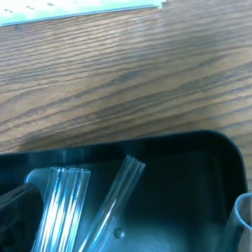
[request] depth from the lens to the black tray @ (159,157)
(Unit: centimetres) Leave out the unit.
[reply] 18.2
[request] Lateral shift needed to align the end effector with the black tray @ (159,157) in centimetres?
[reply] 0.5 to the right
